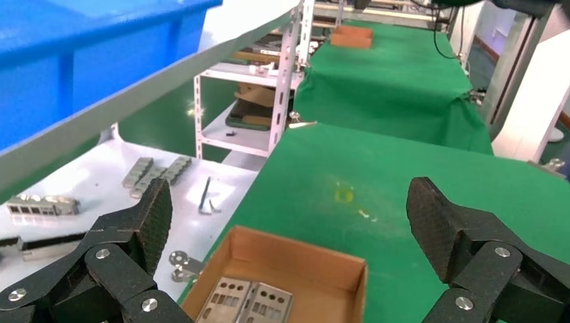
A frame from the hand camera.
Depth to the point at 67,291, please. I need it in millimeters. roughly 94 millimeters
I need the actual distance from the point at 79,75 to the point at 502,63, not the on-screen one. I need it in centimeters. roughly 199.8 centimeters
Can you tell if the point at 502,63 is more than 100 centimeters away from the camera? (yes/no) yes
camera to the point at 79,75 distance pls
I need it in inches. roughly 8.5 inches
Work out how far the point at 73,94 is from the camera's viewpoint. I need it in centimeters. roughly 21.7 centimeters
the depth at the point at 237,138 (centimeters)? roughly 185.1 centimeters
